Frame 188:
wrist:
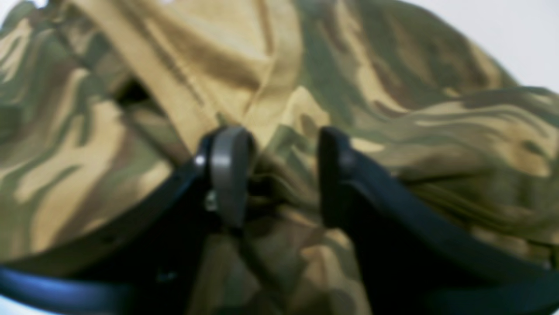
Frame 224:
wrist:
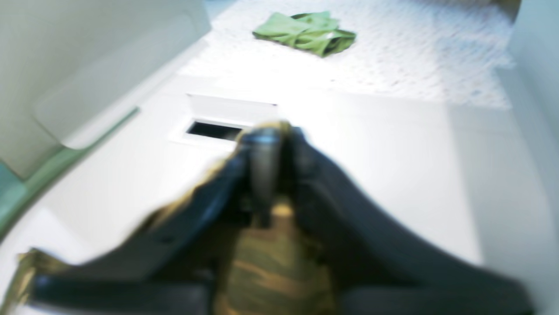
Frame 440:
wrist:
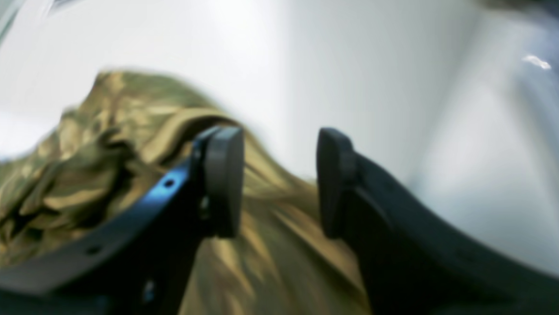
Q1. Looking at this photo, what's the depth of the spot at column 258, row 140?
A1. 232 mm.

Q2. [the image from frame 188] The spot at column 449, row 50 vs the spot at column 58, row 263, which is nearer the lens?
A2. The spot at column 58, row 263.

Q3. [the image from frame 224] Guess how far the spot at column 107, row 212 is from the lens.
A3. 379 mm.

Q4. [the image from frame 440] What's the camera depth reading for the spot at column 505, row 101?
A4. 183 mm.

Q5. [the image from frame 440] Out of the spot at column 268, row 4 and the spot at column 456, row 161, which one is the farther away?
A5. The spot at column 268, row 4.

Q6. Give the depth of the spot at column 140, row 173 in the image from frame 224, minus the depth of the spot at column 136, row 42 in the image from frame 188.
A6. 322 mm.

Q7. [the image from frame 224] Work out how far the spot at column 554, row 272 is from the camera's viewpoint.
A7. 254 mm.

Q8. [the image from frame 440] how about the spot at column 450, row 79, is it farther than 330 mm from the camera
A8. No.

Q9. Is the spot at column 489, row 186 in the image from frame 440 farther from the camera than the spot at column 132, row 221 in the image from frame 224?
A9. No.

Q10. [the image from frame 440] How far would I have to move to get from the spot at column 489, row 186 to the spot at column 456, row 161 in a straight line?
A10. 24 mm.

